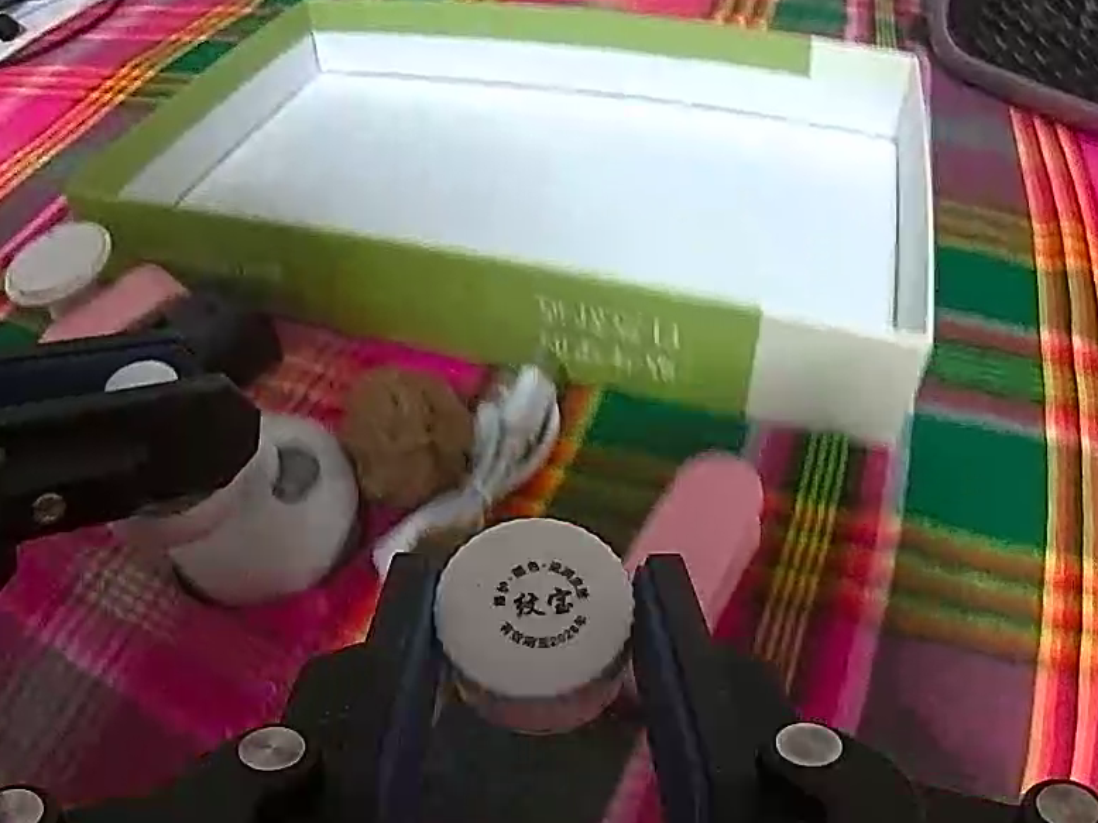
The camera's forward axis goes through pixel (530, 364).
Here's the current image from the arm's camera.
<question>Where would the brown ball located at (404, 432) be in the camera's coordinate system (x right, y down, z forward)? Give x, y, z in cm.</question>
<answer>-2.5, 1.4, 17.8</answer>
